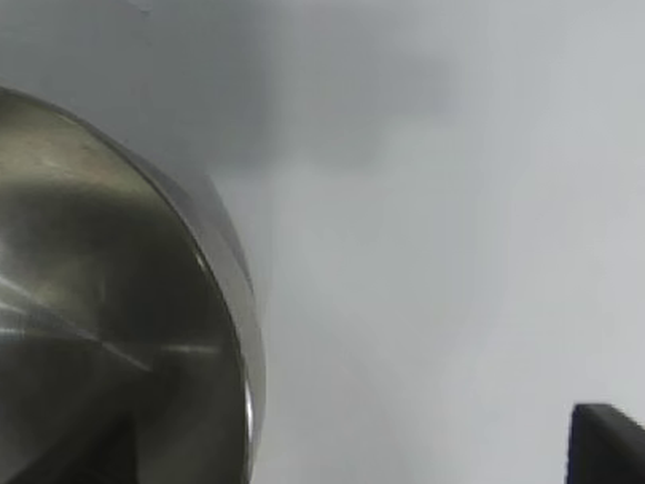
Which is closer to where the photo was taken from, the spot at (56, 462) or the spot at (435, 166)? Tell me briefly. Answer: The spot at (56, 462), I think.
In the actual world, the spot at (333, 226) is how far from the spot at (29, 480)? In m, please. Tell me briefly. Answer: It comes to 0.234 m.
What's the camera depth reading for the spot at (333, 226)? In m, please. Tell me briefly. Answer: Depth: 0.325 m.
